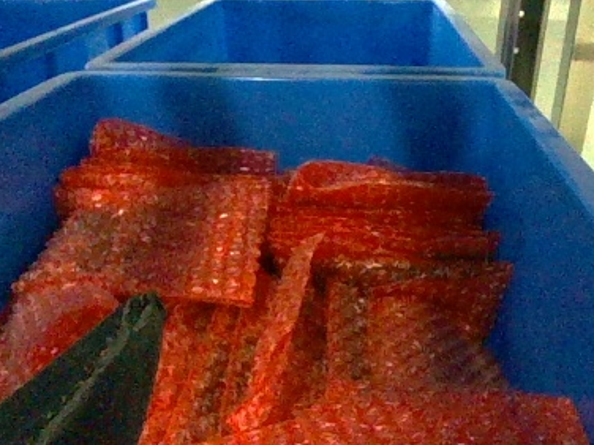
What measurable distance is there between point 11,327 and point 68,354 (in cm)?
28.4

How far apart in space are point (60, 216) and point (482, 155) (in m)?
0.31

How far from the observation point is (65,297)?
13.32 inches

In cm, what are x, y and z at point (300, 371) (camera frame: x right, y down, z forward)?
(0.3, 6.9, 30.3)

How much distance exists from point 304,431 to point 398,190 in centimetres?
19.8

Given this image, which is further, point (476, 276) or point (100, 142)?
point (100, 142)

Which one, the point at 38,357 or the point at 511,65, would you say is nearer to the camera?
the point at 38,357

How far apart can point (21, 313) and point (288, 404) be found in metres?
0.16

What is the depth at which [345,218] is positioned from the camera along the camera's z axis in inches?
16.23

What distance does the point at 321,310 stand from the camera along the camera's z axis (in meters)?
0.36

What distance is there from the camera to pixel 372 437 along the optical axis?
25.2 cm

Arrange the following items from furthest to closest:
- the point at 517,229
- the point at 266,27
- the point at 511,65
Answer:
the point at 266,27
the point at 511,65
the point at 517,229

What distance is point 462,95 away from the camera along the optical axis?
0.48 m

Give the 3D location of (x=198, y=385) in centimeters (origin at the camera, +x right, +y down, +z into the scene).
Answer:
(-4.4, 7.4, 30.1)

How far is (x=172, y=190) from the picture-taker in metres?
0.44

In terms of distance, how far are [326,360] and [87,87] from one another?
306 mm

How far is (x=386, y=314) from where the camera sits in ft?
1.22

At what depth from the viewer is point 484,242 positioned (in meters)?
0.40

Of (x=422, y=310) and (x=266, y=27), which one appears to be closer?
(x=422, y=310)

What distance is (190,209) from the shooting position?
41.5 cm

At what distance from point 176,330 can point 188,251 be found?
5.8cm

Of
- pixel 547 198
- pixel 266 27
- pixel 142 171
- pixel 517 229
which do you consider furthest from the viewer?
pixel 266 27

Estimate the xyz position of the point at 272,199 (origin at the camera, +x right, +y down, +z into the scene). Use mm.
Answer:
(-16, -16, 435)
